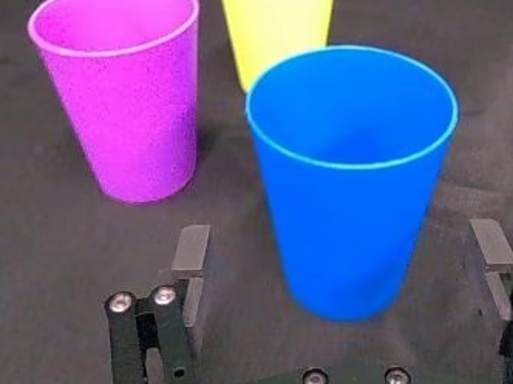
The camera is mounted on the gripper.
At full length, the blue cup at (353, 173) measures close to 91 mm.
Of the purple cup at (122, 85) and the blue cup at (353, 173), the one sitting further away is the purple cup.
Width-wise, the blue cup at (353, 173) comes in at 54 mm.
